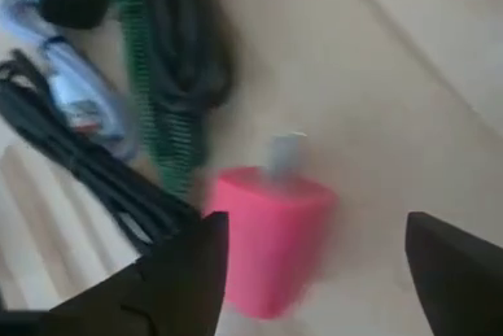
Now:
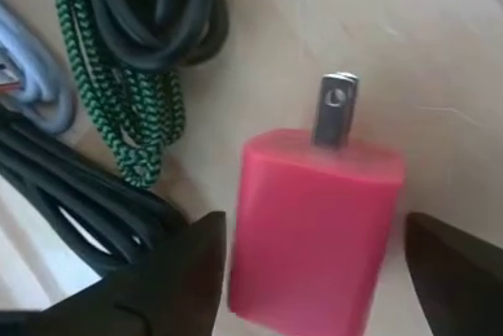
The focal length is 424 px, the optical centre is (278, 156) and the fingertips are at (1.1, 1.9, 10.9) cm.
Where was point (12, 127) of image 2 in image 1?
[95, 155]
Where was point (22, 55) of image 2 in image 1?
[105, 105]
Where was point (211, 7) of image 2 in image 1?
[223, 71]
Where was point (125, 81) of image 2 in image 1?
[168, 121]
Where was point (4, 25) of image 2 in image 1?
[96, 86]
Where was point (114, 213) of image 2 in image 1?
[157, 214]
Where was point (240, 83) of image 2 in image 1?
[247, 123]
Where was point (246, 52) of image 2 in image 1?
[251, 101]
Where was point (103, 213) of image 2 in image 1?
[149, 214]
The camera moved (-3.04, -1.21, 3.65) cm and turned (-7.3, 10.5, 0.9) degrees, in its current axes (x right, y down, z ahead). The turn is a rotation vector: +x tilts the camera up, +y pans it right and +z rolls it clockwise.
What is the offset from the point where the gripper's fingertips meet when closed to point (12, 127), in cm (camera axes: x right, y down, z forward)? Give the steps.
In image 1: (95, 155)
Lens distortion: small
With the camera's turn undone = (95, 155) rotated by (7.3, -10.5, -0.9) degrees = (-9, 101)
Parallax in y = 101 - 127 = -26 px
Pixels from centre = 101 - 156 = -55 px
Depth = (focal length * move down - pixels from centre * move ahead) / parallax = (424 * (-1.21) - (-55) * 3.65) / (-26) = (-513.04 - (-200.75)) / (-26) = -312.29 / (-26) = 12.0 cm
Right of the camera = (x - centre x) * depth / focal length = (12 - 278) * 12.0 / 424 = -7.5 cm
Down from the camera = (y - centre y) * depth / focal length = (127 - 156) * 12.0 / 424 = -0.8 cm
From the fingertips = (right, down, depth) - fingertips = (-7.5, -0.8, 12.0) - (1.1, 1.9, 10.9) = (-8.6, -2.7, 1.1) cm
Between the fingers? no
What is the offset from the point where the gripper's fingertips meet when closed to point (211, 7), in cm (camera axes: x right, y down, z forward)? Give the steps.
In image 1: (223, 71)
Lens distortion: small
With the camera's turn undone = (223, 71) rotated by (7.3, -10.5, -0.9) degrees = (136, 9)
Parallax in x = 136 - 211 = -75 px
Pixels from centre = 136 - 278 = -142 px
Depth = (focal length * move right - pixels from centre * move ahead) / parallax = (424 * (-3.04) - (-142) * 3.65) / (-75) = (-1288.96 - (-518.3)) / (-75) = -770.66 / (-75) = 10.3 cm
Right of the camera = (x - centre x) * depth / focal length = (211 - 278) * 10.3 / 424 = -1.6 cm
Down from the camera = (y - centre y) * depth / focal length = (7 - 156) * 10.3 / 424 = -3.6 cm
From the fingertips = (right, down, depth) - fingertips = (-1.6, -3.6, 10.3) - (1.1, 1.9, 10.9) = (-2.7, -5.5, -0.6) cm
Between the fingers? no
